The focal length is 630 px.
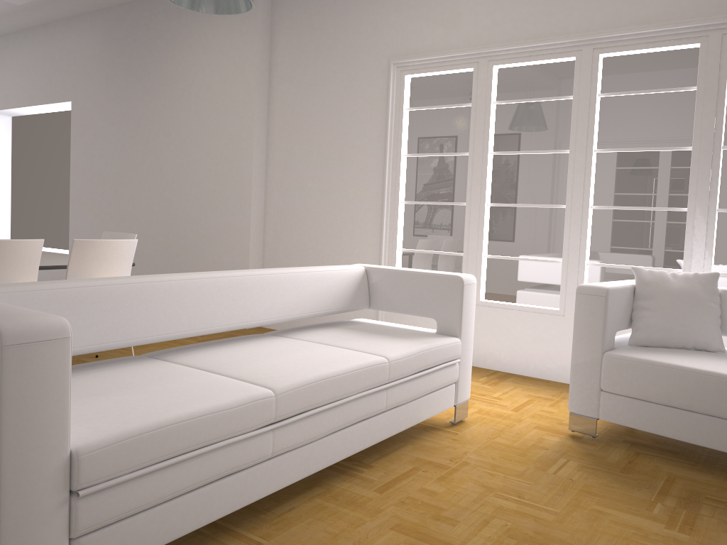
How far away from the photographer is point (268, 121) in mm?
6256

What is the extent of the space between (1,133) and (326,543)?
31.0 feet

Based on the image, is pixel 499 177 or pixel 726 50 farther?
pixel 499 177

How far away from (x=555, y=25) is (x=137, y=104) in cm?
473

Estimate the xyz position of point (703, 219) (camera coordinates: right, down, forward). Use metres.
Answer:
(2.21, -0.26, 4.09)

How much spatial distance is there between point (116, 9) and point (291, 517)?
6.82 meters

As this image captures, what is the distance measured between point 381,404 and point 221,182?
413 centimetres

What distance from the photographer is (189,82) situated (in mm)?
6638

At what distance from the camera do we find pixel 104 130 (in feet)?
24.7

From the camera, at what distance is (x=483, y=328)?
4.99 meters

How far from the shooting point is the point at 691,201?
4.13 meters

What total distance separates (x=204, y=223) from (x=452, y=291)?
12.5 ft

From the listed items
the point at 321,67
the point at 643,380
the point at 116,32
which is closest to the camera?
the point at 643,380

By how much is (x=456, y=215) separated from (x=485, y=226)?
0.91 ft

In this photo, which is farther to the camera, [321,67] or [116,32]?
[116,32]

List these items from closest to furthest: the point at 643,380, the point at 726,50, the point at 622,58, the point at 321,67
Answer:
the point at 643,380 → the point at 726,50 → the point at 622,58 → the point at 321,67

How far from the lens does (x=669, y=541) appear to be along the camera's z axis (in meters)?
2.32

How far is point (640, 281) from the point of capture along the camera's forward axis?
356 centimetres

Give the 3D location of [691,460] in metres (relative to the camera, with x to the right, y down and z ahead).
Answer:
(1.65, 1.01, 3.17)

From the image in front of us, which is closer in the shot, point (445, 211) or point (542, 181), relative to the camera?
point (542, 181)

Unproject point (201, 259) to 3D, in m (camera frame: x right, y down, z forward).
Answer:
(-1.69, 0.00, 6.60)

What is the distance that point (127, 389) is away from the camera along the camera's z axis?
6.97 feet

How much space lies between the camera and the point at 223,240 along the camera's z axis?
6.41 meters
